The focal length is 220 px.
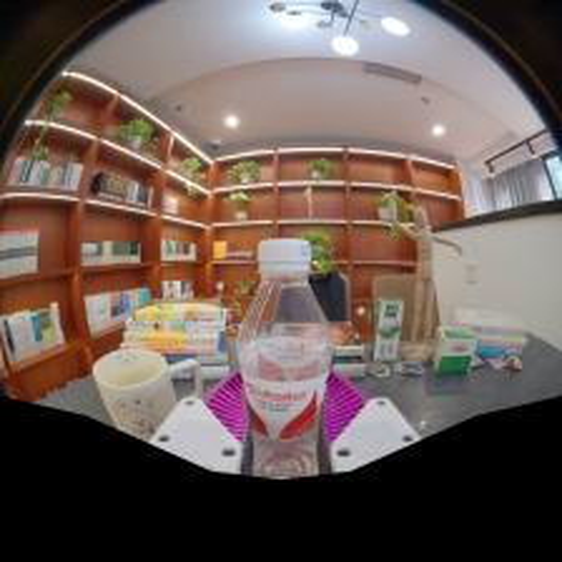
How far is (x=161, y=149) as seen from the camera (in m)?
1.534

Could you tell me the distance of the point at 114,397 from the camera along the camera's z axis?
124mm

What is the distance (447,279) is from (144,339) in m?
1.352

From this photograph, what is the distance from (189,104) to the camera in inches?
55.19

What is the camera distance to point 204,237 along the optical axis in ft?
8.280

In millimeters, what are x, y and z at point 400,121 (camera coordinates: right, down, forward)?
(1238, -1657, 1557)

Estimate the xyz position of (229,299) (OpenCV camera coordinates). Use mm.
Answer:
(-639, 240, 2638)

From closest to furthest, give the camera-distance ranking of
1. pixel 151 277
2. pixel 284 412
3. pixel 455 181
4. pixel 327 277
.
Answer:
pixel 284 412 → pixel 327 277 → pixel 151 277 → pixel 455 181

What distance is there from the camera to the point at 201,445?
0.202 ft

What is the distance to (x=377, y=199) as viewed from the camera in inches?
88.81

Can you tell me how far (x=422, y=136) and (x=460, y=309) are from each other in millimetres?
2413

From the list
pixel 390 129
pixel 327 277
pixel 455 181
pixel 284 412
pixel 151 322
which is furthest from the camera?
pixel 455 181

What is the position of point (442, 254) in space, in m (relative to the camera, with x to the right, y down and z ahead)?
(0.943, -0.150, 1.021)

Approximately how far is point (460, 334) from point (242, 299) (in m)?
2.431

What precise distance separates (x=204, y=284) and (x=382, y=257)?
7.012 ft

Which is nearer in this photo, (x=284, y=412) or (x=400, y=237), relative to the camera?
(x=284, y=412)

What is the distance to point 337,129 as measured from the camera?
76.65 inches

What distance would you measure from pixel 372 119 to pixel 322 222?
131.7 centimetres

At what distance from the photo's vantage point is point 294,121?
186.6 centimetres

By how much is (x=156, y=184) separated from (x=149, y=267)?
0.732 metres

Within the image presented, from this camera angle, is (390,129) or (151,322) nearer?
(151,322)

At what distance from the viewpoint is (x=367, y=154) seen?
2132 mm

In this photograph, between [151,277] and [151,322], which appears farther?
[151,277]
